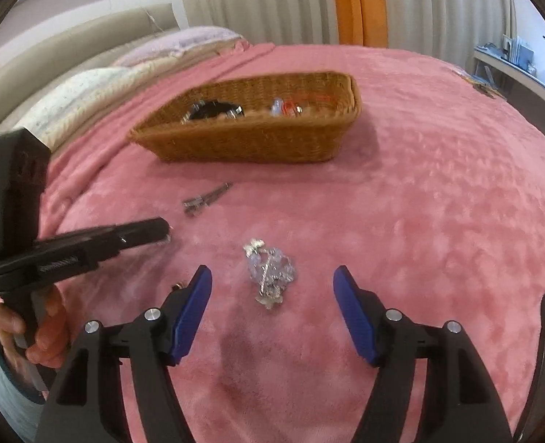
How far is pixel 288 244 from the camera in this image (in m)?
0.16

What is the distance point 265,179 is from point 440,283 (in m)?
0.18

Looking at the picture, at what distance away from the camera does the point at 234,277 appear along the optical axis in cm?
14.9

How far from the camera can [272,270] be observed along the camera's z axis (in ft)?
0.48

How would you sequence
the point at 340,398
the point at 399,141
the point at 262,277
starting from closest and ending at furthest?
1. the point at 340,398
2. the point at 262,277
3. the point at 399,141

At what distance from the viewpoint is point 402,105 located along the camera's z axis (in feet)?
0.97

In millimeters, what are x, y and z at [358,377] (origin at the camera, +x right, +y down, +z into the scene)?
(47, 85, 94)

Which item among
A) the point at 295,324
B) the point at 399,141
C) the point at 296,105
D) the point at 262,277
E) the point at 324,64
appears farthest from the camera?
the point at 324,64

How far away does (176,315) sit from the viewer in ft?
0.24

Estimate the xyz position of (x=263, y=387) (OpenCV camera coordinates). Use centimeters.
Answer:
(-0.5, 9.2, 9.9)

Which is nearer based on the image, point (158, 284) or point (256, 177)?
point (158, 284)

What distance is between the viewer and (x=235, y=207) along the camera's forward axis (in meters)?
0.20

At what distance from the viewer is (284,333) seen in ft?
0.39

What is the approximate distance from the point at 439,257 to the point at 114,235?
0.23 metres

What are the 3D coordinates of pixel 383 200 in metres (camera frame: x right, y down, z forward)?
(0.093, -0.017, 0.172)

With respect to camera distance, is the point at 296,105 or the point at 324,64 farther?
the point at 324,64

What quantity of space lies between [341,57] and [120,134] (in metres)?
0.76

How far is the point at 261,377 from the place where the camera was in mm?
104

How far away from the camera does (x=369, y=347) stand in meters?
0.07

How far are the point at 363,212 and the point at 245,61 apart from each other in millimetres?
873

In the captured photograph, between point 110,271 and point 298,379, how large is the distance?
184 mm

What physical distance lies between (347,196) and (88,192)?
374mm

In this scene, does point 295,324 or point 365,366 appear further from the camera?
point 295,324
